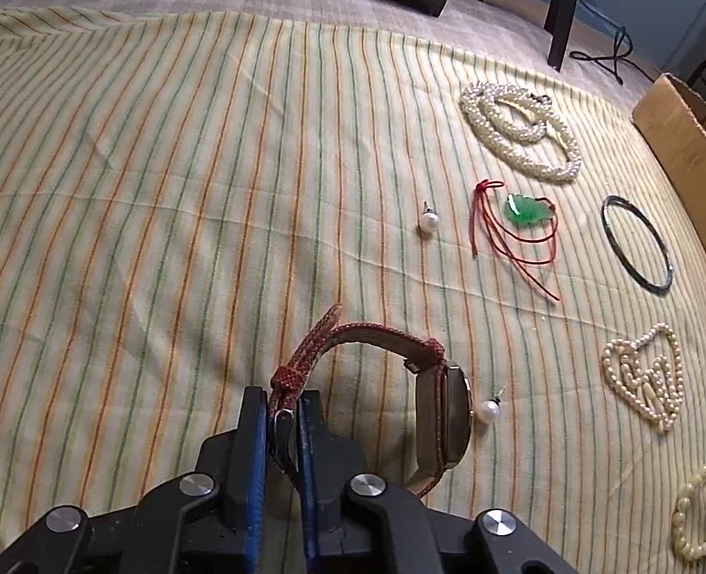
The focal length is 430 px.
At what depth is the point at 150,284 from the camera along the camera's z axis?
137 mm

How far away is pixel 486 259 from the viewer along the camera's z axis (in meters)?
0.187

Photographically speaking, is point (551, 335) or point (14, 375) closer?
point (14, 375)

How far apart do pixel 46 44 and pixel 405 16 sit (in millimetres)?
267

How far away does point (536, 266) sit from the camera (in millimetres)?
195

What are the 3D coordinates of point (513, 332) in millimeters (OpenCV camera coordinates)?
(69, 19, 173)

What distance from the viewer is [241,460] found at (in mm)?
79

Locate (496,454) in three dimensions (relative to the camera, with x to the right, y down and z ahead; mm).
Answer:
(56, 62, 146)

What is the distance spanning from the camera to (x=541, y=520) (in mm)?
138

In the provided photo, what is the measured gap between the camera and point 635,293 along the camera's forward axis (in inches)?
8.29

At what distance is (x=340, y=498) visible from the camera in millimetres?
72

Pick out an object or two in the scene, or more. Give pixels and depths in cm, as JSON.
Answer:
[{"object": "striped cloth", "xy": [68, 243], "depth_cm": 13.4}, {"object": "wristwatch", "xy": [448, 414], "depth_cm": 11.5}]

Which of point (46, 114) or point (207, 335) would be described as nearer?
point (207, 335)

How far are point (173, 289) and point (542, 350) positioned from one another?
0.499 feet

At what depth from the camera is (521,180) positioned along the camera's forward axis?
0.738 feet

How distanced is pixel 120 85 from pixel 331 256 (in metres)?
0.143

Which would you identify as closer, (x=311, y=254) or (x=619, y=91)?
(x=311, y=254)

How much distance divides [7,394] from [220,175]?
11.9cm
